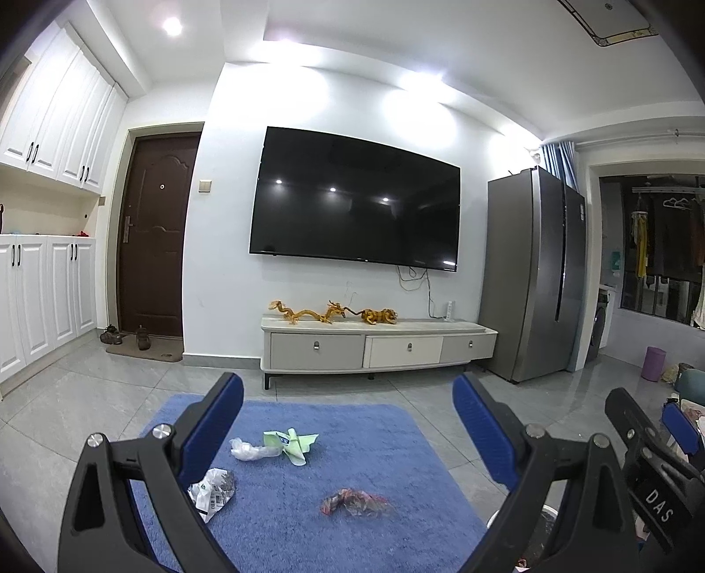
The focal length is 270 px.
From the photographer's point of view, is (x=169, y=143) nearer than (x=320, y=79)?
No

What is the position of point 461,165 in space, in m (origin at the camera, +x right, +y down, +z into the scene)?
(0.987, -1.154, 2.033)

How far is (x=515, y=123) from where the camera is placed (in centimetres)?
187.5

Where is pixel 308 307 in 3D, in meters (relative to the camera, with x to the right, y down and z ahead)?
(-0.276, 0.072, 1.825)

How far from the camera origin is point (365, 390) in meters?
1.690

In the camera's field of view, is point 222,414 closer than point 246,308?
Yes

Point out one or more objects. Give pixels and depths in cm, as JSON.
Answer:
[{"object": "blue rug", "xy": [353, 441], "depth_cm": 48.3}, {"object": "TV cabinet", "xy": [379, 344], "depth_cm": 171.3}, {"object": "white printed wrapper", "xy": [212, 492], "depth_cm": 26.7}, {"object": "wall TV", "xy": [357, 199], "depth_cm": 174.9}, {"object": "red crumpled wrapper", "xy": [355, 503], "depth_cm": 30.1}, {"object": "green wrapper", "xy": [291, 443], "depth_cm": 41.6}]

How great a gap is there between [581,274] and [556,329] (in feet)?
2.103

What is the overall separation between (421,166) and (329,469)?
2022 millimetres

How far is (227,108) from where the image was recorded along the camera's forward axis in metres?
1.456

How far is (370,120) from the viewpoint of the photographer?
175.9 cm

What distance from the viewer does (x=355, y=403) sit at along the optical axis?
1510mm

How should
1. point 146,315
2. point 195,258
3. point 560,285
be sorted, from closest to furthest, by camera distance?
point 195,258, point 560,285, point 146,315

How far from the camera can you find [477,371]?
6.793ft

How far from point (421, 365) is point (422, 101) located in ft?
7.222

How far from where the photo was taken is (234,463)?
37.2 cm

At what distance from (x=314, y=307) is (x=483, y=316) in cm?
149.4

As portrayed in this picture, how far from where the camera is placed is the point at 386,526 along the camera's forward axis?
0.893 ft
